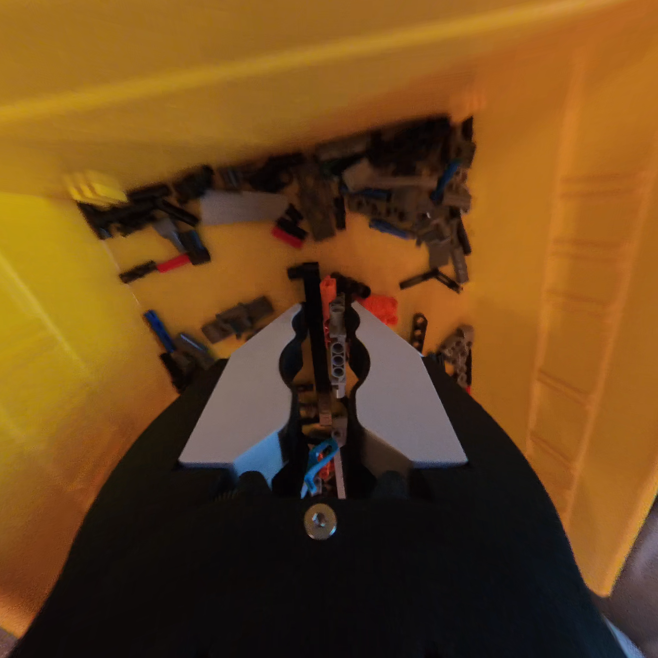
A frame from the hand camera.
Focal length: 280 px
More than 0.8 in between the camera and pixel (x=41, y=44)? (yes/no) Yes.
Is the camera closer to pixel (x=283, y=451) than to pixel (x=563, y=293)? (yes/no) Yes.
depth from camera for pixel (x=438, y=172) 5.4 in.
Is pixel (x=476, y=310) less than 3 in away from where the picture was taken? (yes/no) No.
In this image, is pixel (x=391, y=66) over 2 in away from the camera? (yes/no) Yes.
